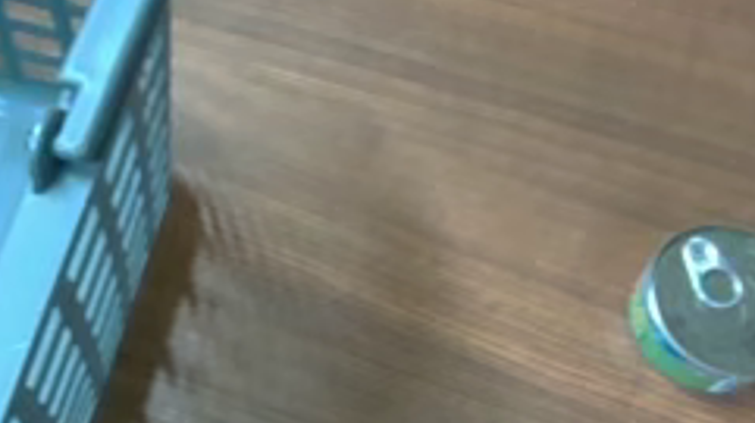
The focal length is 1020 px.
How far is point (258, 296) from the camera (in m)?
0.521
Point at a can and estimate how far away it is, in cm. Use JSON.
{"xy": [718, 314], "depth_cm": 47.2}
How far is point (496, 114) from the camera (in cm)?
56.0
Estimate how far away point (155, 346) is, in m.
0.512
